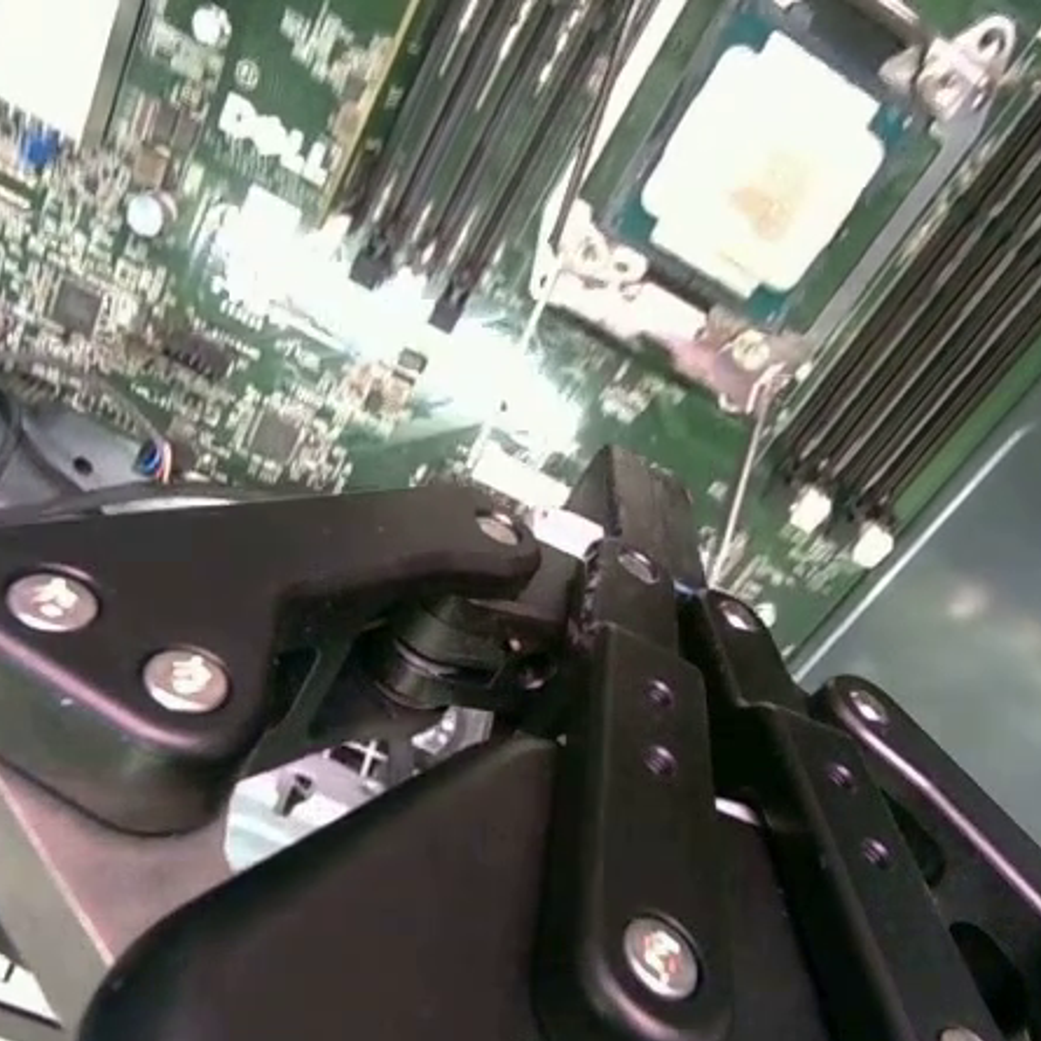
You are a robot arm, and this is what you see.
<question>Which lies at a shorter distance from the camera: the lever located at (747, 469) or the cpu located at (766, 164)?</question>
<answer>It's the cpu.</answer>
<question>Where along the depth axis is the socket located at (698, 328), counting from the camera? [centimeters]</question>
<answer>Roughly 22.7 centimeters from the viewpoint.</answer>
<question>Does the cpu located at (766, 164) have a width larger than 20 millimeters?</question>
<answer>yes</answer>
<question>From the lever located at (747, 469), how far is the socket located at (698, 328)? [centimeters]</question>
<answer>Around 4.4 centimeters, point to point.</answer>
